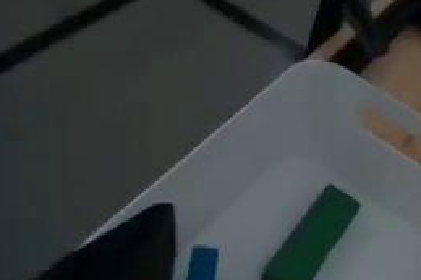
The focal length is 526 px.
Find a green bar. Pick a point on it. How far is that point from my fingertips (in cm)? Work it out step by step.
Where the fingertips would meet: at (308, 231), depth ≈ 11.0 cm
Green bar: at (311, 240), depth ≈ 30.7 cm
Forward = object depth - fingertip depth = 30.7 - 11.0 = 19.7 cm
Right of the fingertips ≈ 2.0 cm
Down from the fingertips ≈ 4.0 cm
Distance = √(forward² + right² + down²) = √(19.7² + 2.0² + 4.0²) = 20.2 cm
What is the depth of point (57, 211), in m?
1.29
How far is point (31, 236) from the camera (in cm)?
123.6
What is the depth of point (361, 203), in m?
0.34
